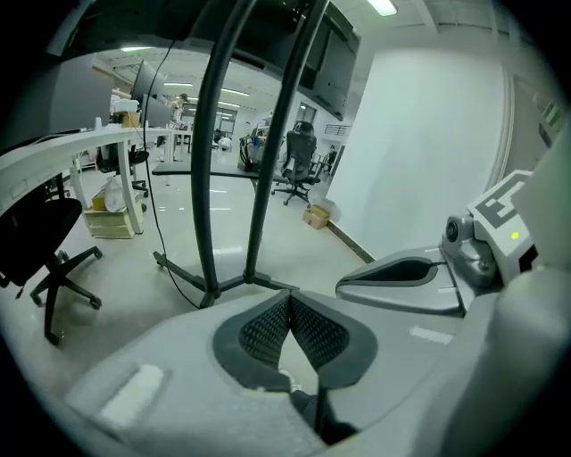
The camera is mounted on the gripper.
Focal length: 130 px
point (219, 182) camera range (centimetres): 202.3
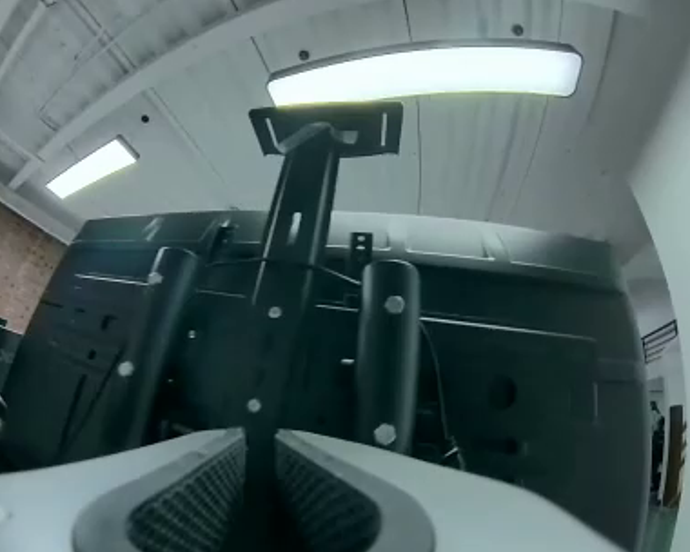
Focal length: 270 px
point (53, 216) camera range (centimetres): 199.8
